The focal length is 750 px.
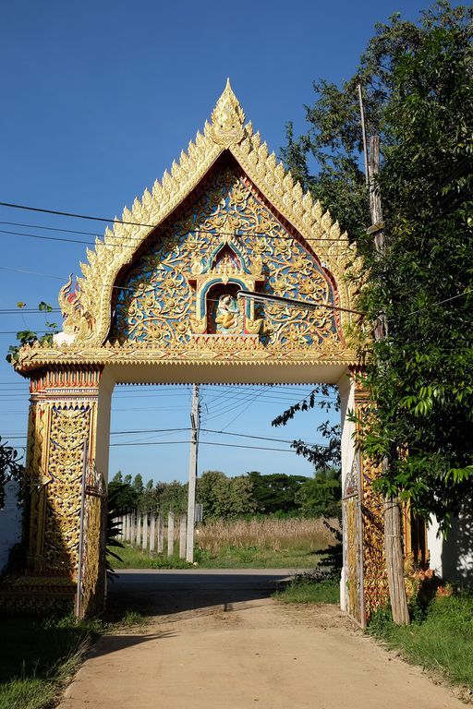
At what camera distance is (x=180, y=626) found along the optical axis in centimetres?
900

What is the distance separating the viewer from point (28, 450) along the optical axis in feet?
29.9

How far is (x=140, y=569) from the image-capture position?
20922mm

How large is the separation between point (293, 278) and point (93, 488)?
11.8 ft

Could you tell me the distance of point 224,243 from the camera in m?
9.56

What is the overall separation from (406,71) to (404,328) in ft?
8.64

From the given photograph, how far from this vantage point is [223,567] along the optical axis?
2144cm

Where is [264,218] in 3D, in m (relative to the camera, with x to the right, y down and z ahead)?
(0.37, -1.78, 9.77)

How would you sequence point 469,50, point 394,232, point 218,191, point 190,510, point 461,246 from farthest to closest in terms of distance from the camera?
point 190,510 → point 469,50 → point 218,191 → point 394,232 → point 461,246

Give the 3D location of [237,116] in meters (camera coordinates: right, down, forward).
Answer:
(0.02, -3.14, 9.84)

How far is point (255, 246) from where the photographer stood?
963cm

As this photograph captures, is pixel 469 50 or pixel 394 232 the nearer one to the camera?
pixel 394 232

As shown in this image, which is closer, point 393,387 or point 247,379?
point 393,387

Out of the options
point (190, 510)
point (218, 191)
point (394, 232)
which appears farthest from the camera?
point (190, 510)

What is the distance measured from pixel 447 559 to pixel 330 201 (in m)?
6.85

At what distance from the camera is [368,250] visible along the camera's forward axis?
28.8 feet

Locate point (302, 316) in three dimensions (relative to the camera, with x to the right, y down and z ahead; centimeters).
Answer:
(84, -49, 948)

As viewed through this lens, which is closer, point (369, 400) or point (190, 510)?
point (369, 400)

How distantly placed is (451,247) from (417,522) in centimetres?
384

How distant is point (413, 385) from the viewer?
743 centimetres

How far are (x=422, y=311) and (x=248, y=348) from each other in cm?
263

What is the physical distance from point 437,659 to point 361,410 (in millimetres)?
3414

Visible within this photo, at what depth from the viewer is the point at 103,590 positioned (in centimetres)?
957
